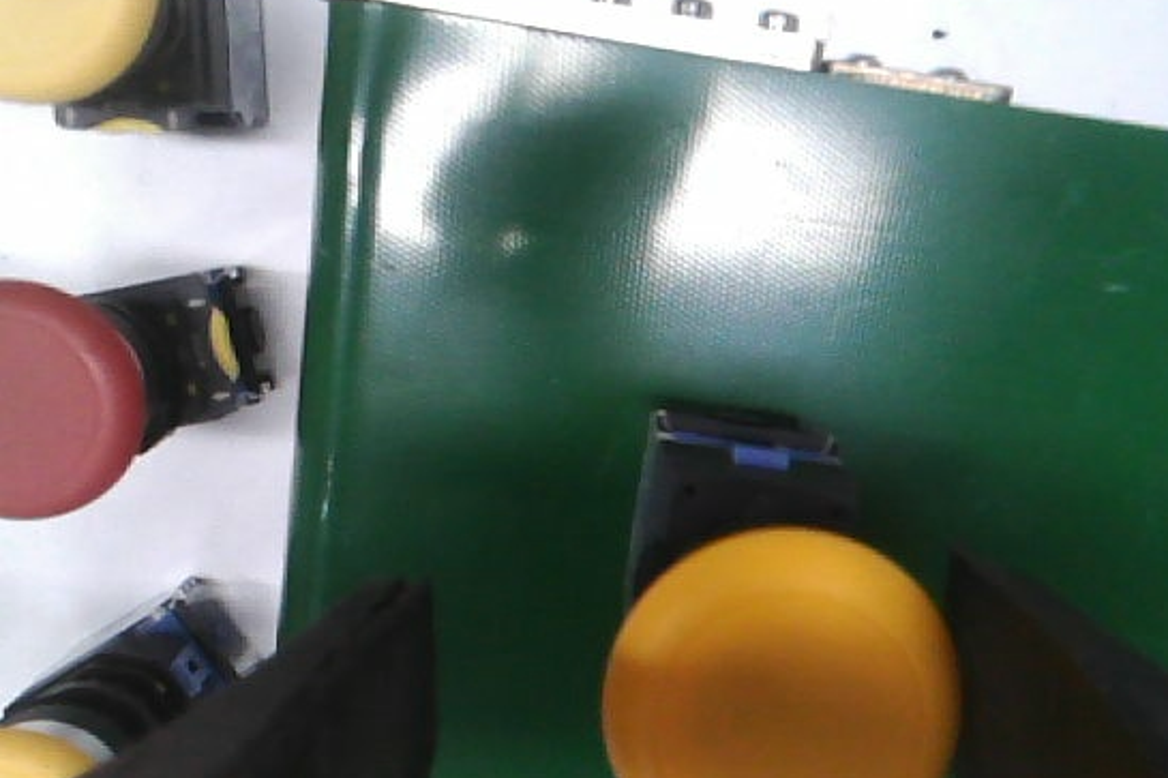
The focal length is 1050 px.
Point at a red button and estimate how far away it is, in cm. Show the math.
Location: (71, 389)
Edge pixels: (72, 296), (72, 509)
Size in the image = 509 − 296 = 213 px
Actual size ≈ 3.4 cm
Distance from the camera = focal length × actual size ÷ size in the image = 1050 × 3.4 ÷ 213 = 16.8 cm
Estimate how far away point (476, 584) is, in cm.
18.2
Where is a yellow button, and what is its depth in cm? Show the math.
Location: (781, 693)
Edge pixels: (603, 702), (959, 702)
Size in the image = 959 − 603 = 356 px
Actual size ≈ 4.0 cm
Distance from the camera = focal length × actual size ÷ size in the image = 1050 × 4.0 ÷ 356 = 11.8 cm
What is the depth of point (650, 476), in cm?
14.1
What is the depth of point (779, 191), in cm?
17.4
